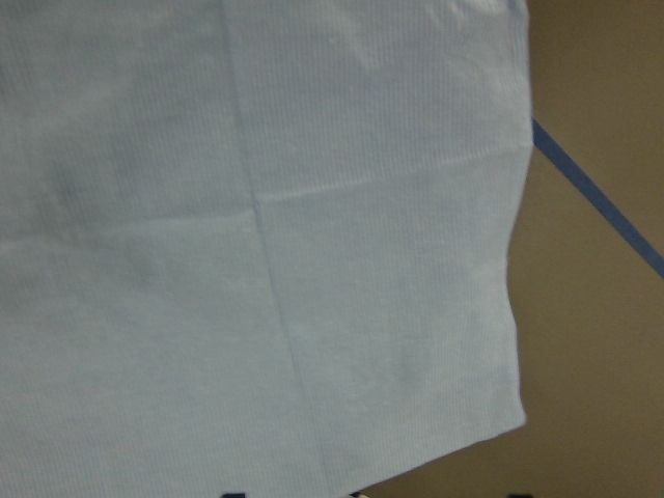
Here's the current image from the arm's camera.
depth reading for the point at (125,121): 24 centimeters
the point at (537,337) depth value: 32 centimeters
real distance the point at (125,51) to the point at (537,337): 29 centimeters
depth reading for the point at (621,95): 29 centimeters
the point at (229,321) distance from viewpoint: 27 centimeters
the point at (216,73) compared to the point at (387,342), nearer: the point at (216,73)
